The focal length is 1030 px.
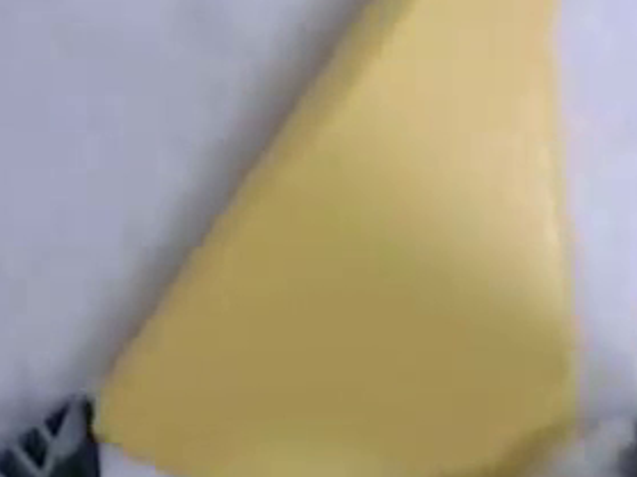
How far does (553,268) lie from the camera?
0.106 m

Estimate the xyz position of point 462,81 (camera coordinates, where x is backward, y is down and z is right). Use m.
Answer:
(-0.096, -0.014, 0.013)

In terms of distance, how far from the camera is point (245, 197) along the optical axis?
0.337ft

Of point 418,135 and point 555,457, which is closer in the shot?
point 418,135

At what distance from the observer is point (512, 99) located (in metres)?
0.098

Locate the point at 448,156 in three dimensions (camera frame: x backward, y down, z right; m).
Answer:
(-0.099, -0.008, 0.012)

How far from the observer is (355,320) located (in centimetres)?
10.7

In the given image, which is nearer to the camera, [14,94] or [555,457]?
[14,94]

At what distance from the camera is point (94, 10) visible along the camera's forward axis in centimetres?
9.4

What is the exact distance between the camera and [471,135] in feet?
0.323

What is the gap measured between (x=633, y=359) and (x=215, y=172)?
50mm

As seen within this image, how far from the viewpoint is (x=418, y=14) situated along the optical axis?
0.094 meters

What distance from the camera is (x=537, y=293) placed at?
0.353ft

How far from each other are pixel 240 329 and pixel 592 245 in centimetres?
3.6
